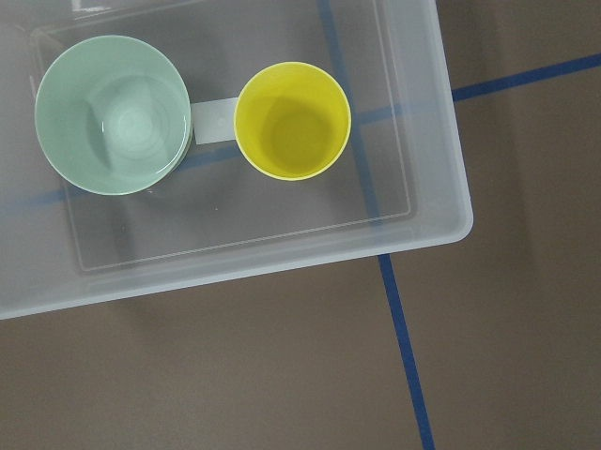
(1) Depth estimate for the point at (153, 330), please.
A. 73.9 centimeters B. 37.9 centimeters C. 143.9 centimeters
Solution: B
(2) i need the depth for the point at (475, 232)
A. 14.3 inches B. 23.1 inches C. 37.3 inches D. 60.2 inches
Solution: A
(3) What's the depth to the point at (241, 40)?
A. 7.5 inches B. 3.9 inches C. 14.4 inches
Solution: C
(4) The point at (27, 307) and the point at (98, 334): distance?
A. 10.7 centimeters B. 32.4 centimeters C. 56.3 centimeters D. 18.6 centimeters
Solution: A
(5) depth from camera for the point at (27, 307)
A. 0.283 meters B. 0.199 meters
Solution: A
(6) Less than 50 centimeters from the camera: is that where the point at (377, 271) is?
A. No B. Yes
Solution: B
